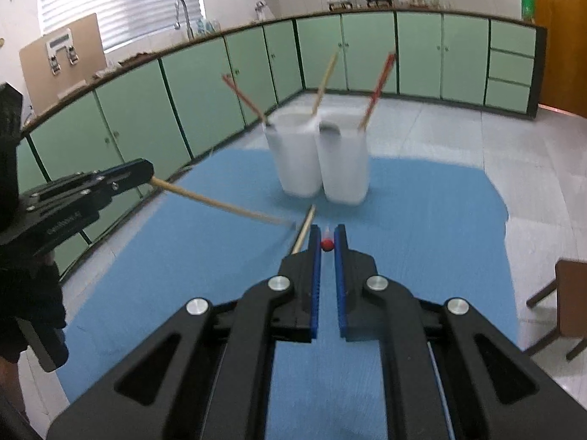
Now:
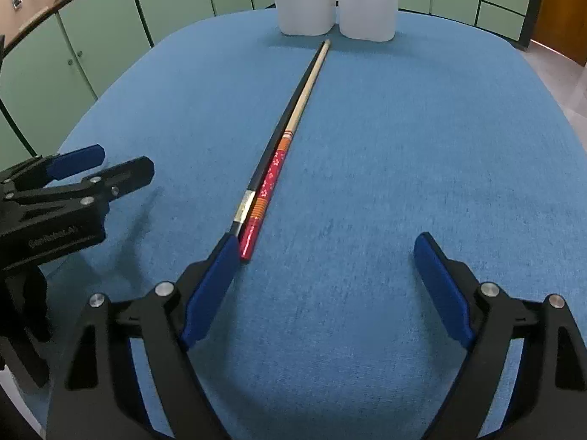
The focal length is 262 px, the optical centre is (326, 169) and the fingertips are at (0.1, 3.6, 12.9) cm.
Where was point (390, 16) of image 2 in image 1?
[360, 184]
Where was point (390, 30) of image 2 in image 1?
[361, 194]
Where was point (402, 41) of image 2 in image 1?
[374, 201]
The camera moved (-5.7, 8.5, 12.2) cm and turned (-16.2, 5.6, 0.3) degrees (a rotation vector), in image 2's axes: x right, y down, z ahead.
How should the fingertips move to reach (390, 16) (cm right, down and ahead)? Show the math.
Match in image 1: (360, 184)
Lens distortion: too large to triangulate
Depth by eye ≈ 24.2 cm
Right of the camera ≈ 6.8 cm
Down from the camera ≈ -16.5 cm
Offset = (right, down, depth) - fingertips = (6.8, -16.5, 24.2) - (0.1, 3.6, 12.9) = (6.7, -20.1, 11.3) cm
Is that point where the fingertips would close? no
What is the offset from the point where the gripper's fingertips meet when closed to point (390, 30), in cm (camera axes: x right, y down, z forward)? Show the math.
Match in image 1: (361, 194)
Lens distortion: too large to triangulate
Depth by eye ≈ 25.8 cm
Right of the camera ≈ 7.1 cm
Down from the camera ≈ -15.6 cm
Offset = (right, down, depth) - fingertips = (7.1, -15.6, 25.8) - (0.1, 3.6, 12.9) = (7.0, -19.2, 12.9) cm
Is that point where the fingertips would close? no
